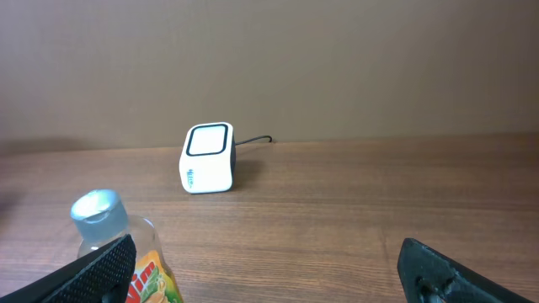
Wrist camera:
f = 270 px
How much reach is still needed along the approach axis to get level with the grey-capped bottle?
~65 millimetres
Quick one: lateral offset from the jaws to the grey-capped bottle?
104 millimetres to the left
